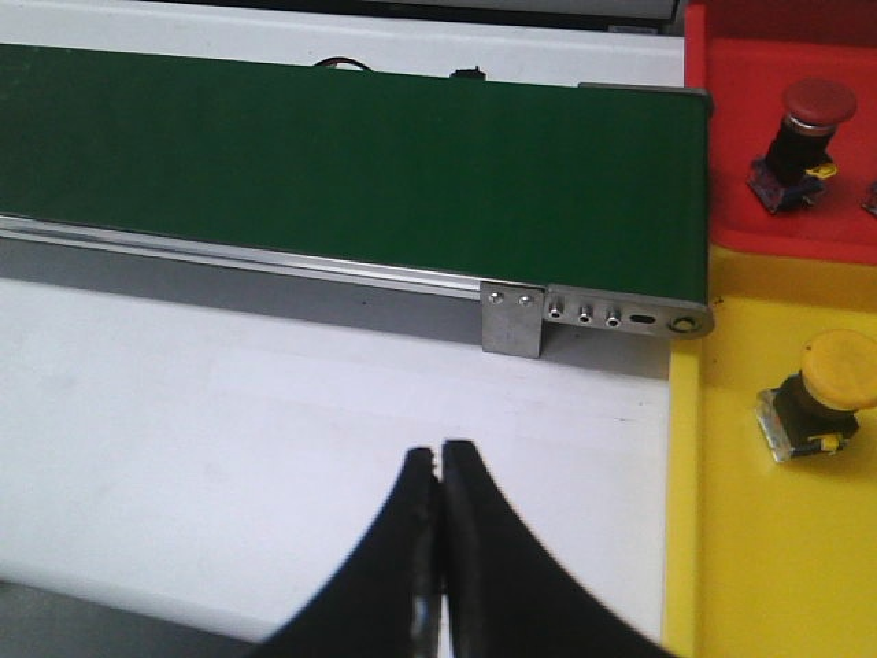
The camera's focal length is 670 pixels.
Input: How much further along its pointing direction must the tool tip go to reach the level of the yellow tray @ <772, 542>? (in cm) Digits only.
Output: 17.1
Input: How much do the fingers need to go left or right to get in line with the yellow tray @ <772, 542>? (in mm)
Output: 158 to the right
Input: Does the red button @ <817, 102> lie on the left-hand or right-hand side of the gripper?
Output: right
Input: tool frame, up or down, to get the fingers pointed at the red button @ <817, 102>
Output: up
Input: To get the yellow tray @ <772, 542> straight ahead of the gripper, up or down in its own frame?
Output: down
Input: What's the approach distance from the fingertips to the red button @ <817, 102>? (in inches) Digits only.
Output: 11.7
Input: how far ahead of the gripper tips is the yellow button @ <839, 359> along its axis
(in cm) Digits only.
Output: 17.1
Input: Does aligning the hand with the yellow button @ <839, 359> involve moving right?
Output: Yes
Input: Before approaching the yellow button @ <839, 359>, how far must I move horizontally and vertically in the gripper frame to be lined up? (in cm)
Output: 17.0 to the right / 5.1 down
